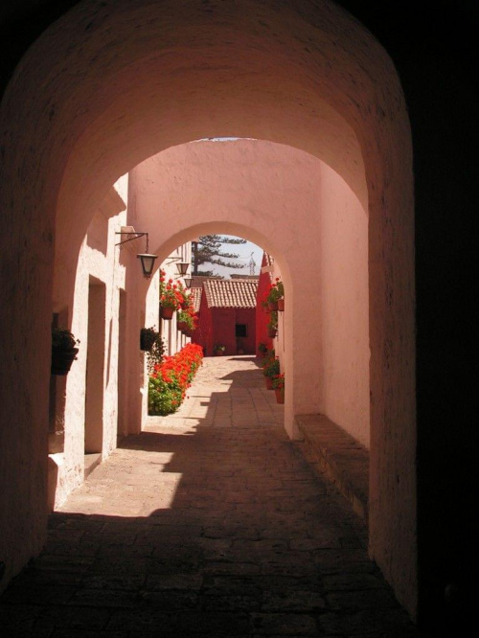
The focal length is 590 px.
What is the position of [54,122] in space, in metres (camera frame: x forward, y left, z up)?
(3.16, 0.99, 1.05)

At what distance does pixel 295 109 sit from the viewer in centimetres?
442

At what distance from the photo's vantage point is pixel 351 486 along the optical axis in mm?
4609

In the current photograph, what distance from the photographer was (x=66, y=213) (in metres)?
4.56

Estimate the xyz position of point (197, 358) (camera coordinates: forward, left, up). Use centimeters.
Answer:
(1944, 137, -131)

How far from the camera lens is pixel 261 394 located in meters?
15.2

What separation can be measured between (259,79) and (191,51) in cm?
62

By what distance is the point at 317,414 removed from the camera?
8.65 metres

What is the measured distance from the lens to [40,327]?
3.20 metres

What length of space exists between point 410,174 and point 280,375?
955 centimetres

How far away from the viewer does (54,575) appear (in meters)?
3.11

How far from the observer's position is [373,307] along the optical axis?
3.26m

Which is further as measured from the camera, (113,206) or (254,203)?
(254,203)

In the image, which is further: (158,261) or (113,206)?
(158,261)

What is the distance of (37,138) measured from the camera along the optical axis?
3012mm

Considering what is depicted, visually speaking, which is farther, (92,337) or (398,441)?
(92,337)

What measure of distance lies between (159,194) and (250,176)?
4.56ft

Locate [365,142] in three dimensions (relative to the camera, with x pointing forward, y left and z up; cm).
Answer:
(336, -72, 101)

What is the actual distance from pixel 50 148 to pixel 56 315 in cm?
180

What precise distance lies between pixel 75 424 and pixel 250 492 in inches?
67.3

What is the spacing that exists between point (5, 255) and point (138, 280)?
20.5 ft

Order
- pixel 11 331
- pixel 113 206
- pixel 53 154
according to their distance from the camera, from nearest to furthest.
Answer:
1. pixel 11 331
2. pixel 53 154
3. pixel 113 206

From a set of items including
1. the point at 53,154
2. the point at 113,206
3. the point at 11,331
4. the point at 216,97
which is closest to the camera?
the point at 11,331
